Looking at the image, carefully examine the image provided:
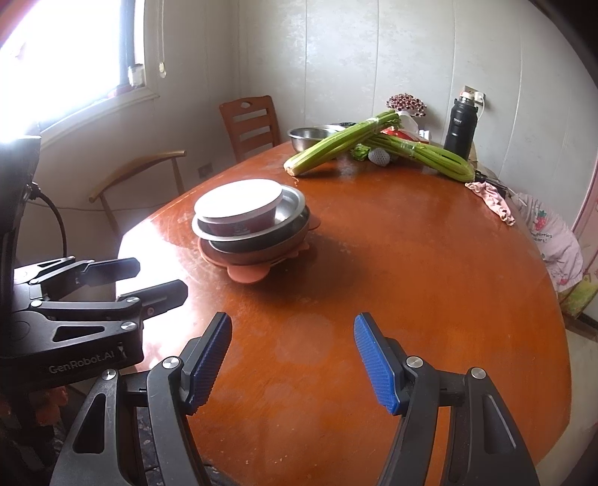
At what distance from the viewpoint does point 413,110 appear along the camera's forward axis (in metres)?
0.838

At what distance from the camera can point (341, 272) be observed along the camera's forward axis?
292 mm

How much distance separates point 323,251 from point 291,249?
7.0 cm

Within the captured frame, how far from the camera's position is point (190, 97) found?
0.971 metres

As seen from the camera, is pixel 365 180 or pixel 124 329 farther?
pixel 365 180

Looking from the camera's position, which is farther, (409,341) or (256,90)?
(256,90)

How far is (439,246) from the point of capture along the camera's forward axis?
338mm

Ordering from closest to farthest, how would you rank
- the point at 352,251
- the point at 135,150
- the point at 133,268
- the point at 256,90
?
the point at 133,268, the point at 352,251, the point at 135,150, the point at 256,90

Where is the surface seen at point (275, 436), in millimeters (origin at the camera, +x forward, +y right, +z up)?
(142, -19, -161)

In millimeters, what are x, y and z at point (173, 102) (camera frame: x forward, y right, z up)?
(891, -633, 729)

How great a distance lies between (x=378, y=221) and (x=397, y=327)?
0.207m

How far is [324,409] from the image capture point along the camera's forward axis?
16.3cm

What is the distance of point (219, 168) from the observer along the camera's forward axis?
4.566ft

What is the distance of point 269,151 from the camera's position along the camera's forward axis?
674 mm

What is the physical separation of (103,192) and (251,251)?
36.42 inches

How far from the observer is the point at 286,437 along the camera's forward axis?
0.142 meters

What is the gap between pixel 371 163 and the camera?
613mm

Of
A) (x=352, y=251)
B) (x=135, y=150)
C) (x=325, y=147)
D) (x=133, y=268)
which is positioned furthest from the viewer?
(x=135, y=150)

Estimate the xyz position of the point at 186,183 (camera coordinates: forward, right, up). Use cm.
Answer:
(118.6, -64.3, 35.2)

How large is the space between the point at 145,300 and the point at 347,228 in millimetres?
313

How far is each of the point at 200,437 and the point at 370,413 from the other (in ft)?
0.503

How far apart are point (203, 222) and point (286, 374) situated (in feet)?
0.604

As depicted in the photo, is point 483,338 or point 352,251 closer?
point 483,338
